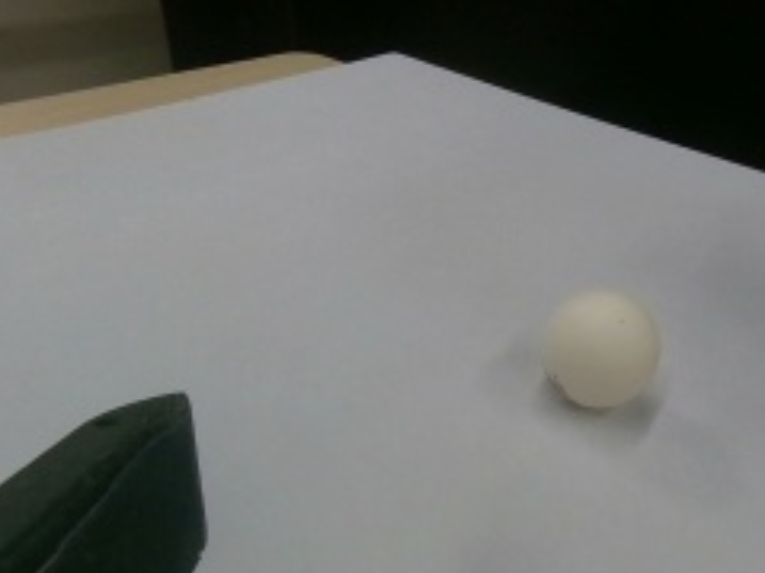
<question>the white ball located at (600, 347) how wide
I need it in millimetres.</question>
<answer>35</answer>
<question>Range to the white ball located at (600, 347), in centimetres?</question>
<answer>21.6</answer>
